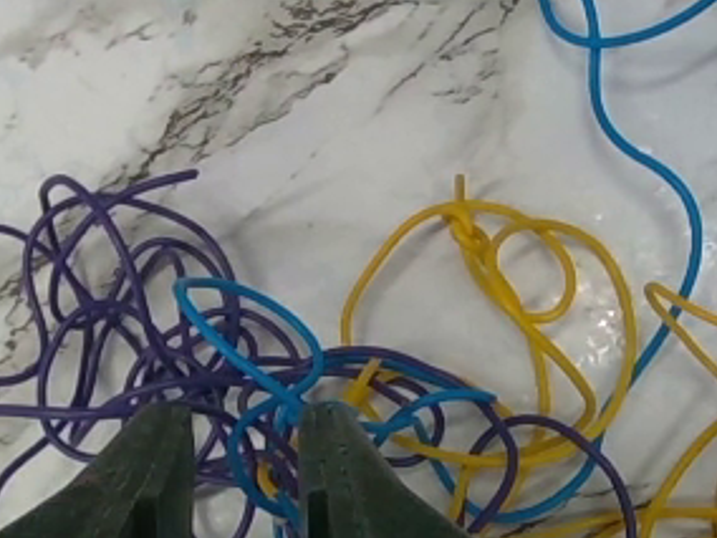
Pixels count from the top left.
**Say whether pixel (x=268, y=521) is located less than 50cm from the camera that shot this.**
yes

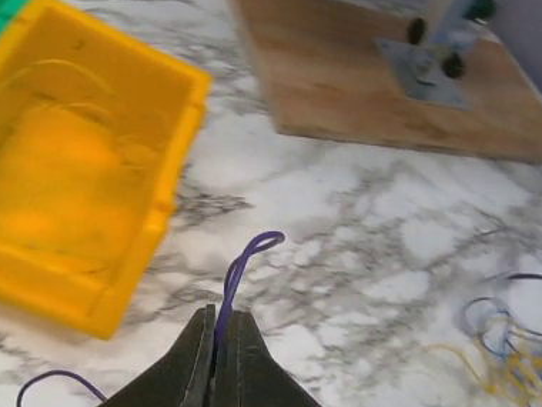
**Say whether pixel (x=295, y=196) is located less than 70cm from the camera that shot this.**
yes

